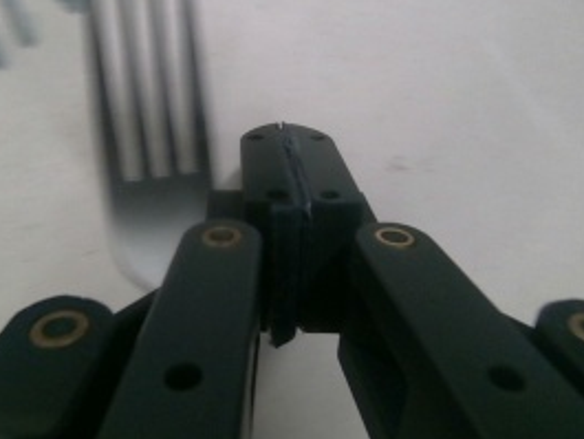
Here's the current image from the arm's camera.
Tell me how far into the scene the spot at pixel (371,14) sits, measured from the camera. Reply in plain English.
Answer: The range from the camera to the spot at pixel (371,14) is 120 mm.
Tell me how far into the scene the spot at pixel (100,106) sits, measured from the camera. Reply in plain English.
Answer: The range from the camera to the spot at pixel (100,106) is 98 mm.
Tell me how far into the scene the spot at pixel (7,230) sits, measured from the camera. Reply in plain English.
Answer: The range from the camera to the spot at pixel (7,230) is 91 mm.
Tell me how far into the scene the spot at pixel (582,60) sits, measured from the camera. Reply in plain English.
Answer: The range from the camera to the spot at pixel (582,60) is 140 mm.
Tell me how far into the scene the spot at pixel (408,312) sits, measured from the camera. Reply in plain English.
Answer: The range from the camera to the spot at pixel (408,312) is 66 mm.
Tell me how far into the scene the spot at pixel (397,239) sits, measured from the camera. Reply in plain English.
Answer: The range from the camera to the spot at pixel (397,239) is 85 mm.
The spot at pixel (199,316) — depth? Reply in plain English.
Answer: The range from the camera to the spot at pixel (199,316) is 62 mm.
